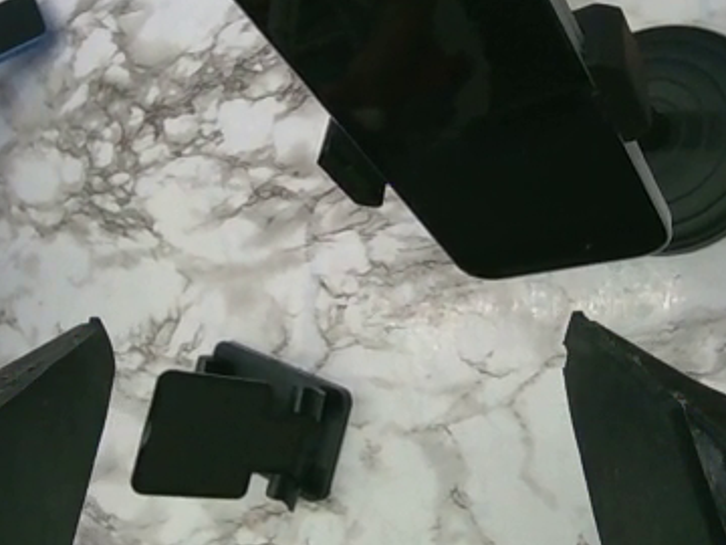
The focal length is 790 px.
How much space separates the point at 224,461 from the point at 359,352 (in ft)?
0.327

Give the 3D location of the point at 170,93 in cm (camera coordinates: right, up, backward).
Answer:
(-14.9, 13.8, -60.6)

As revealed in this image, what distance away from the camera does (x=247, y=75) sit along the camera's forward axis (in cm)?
55.9

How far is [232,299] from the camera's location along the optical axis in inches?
21.35

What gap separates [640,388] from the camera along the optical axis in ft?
0.352

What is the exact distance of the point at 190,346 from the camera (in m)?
0.561

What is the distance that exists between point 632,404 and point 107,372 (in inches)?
3.63

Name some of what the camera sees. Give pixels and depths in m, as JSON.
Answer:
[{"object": "phone", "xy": [444, 51], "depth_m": 0.189}]

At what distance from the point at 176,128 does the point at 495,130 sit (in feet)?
1.423

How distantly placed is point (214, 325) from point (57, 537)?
430 mm

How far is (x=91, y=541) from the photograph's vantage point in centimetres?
60.0

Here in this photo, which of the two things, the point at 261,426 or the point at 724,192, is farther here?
the point at 261,426

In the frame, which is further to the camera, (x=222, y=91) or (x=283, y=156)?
(x=222, y=91)

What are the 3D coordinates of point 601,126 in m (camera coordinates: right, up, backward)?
(0.061, 0.037, -0.199)

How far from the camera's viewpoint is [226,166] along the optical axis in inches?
22.08

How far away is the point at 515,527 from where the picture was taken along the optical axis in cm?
40.9

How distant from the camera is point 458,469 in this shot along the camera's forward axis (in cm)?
43.1

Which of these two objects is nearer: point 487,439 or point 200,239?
point 487,439
